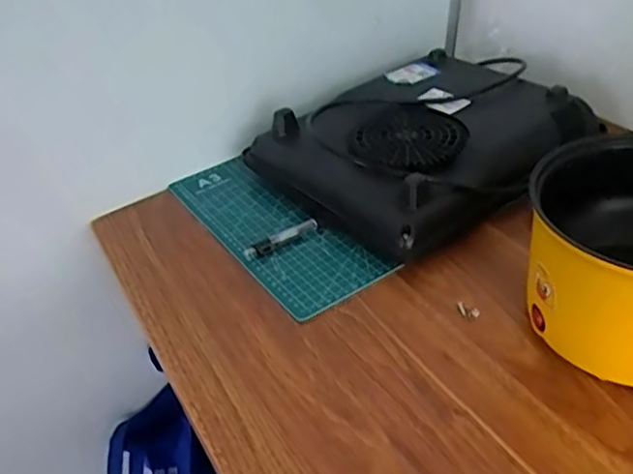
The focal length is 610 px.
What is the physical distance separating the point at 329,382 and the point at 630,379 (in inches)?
8.66

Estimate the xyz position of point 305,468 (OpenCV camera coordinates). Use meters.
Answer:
(-0.008, 0.163, 0.427)

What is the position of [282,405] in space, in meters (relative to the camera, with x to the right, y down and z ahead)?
(-0.026, 0.129, 0.466)

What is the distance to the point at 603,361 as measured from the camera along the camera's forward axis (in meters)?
0.440

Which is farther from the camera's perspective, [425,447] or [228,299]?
[228,299]

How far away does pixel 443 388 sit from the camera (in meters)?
0.468

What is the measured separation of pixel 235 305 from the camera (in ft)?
1.861

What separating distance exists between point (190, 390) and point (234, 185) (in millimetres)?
290

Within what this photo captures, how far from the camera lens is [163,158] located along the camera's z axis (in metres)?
0.695

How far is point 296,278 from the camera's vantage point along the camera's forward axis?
583mm

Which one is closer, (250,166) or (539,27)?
(250,166)

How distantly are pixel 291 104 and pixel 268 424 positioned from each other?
478 millimetres

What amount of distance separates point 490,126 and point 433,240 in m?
0.167

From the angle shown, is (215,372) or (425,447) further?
(215,372)

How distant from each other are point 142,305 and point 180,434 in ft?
1.491

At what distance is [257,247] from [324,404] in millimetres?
199

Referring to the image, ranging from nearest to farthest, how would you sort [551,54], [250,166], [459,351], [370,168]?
[459,351] → [370,168] → [250,166] → [551,54]

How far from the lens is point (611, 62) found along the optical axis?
760 mm

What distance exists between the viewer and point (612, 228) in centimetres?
48.5

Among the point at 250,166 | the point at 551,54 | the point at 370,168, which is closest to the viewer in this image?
the point at 370,168

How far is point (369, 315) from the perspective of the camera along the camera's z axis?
536mm

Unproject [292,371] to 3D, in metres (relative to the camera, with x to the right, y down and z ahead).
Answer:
(-0.019, 0.111, 0.498)

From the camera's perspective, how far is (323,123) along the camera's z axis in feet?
2.246
